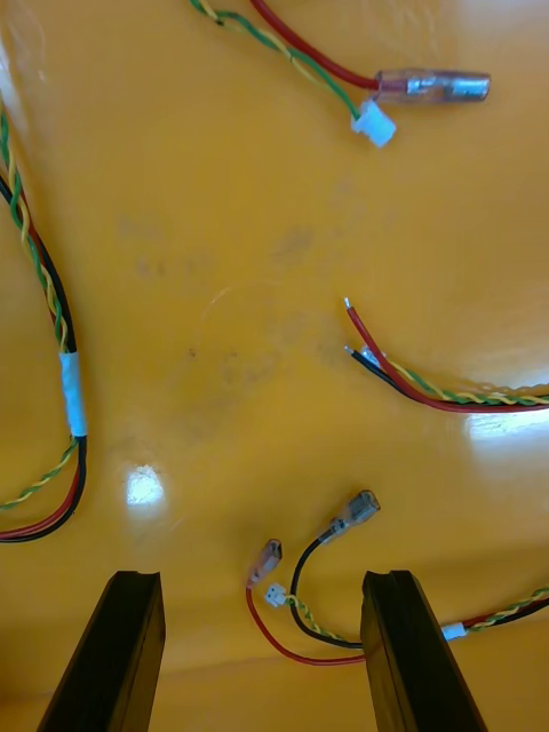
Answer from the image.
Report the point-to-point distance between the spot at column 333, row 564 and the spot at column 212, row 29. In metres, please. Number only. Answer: 0.147
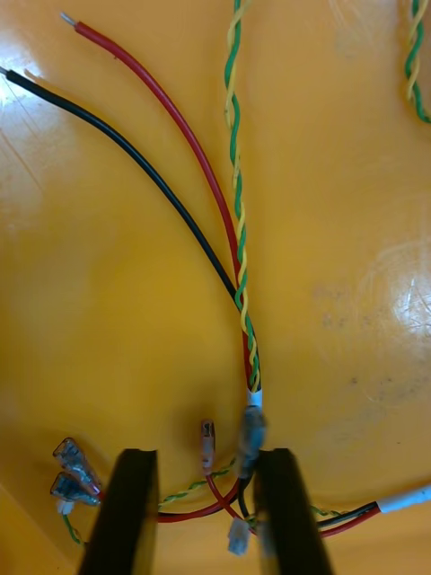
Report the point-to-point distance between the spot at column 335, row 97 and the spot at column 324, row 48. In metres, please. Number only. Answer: 0.009
